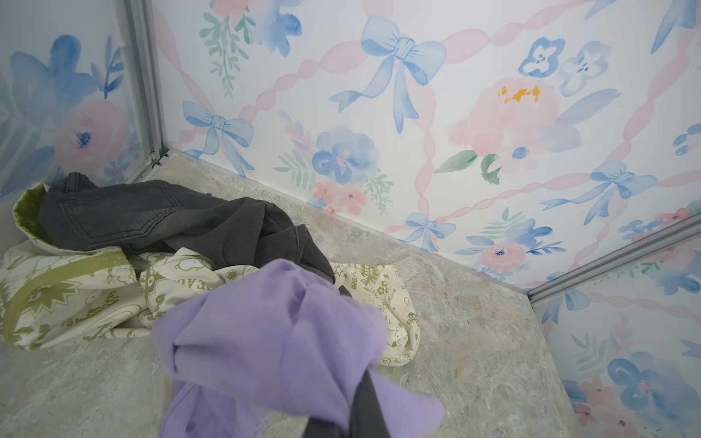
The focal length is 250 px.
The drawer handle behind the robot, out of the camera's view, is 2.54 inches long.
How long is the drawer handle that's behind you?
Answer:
2.54 inches
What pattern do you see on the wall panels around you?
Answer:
The panels have pastel flowers, blue bows and pink ribbons on a white background.
Which is the more distant of the surface at 539,256 and the dark grey garment at 152,216?
Answer:
It would be the surface at 539,256.
Please compute the straight-line distance between the dark grey garment at 152,216 and the surface at 529,100.
Answer:
I'd say 0.654 m.
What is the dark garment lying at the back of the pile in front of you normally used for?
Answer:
Wearing as clothing
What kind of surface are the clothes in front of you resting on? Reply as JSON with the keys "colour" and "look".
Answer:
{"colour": "greyish beige", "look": "mottled, stone-like"}
